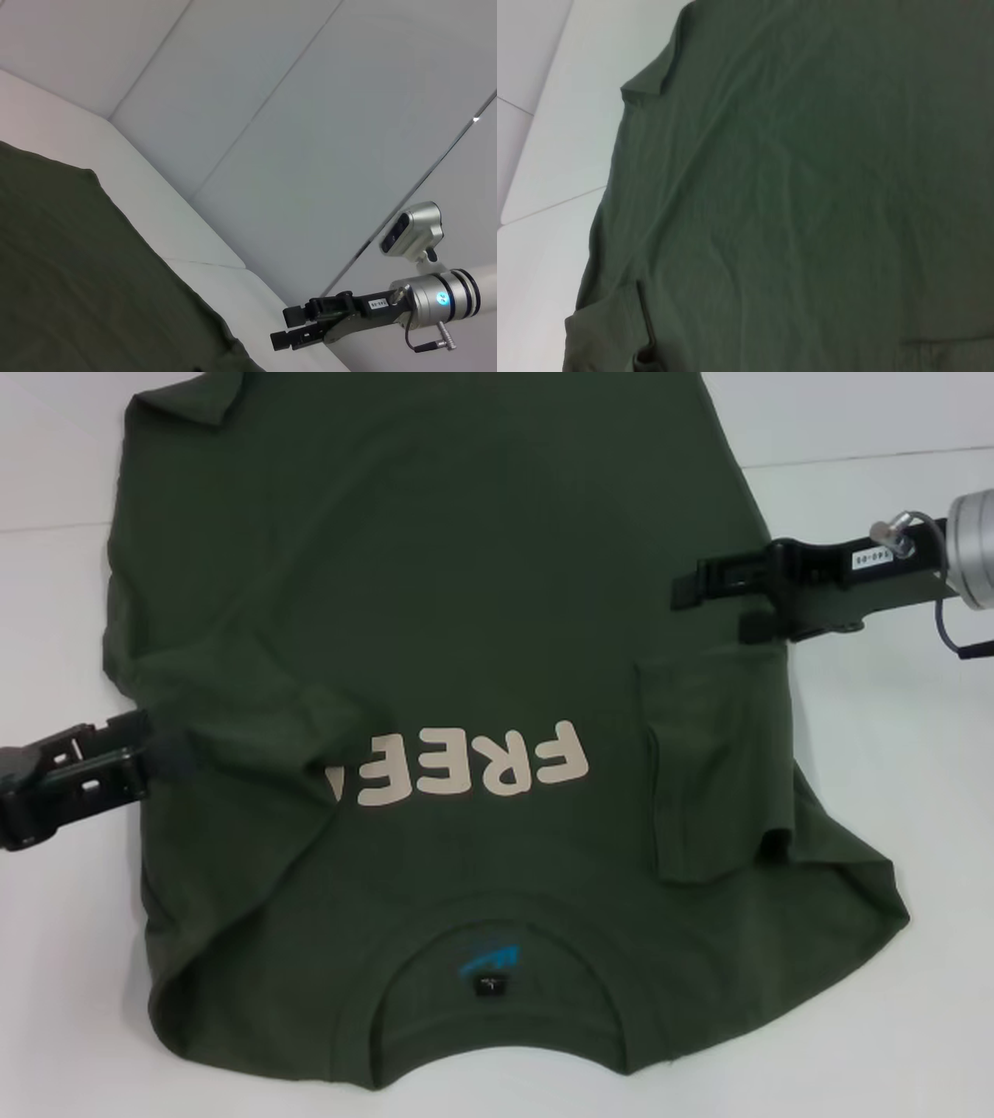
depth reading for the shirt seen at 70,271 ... 0.501 metres.
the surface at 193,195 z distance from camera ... 1.093 metres.
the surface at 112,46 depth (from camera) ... 1.097 metres.
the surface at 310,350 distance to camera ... 0.794 metres.
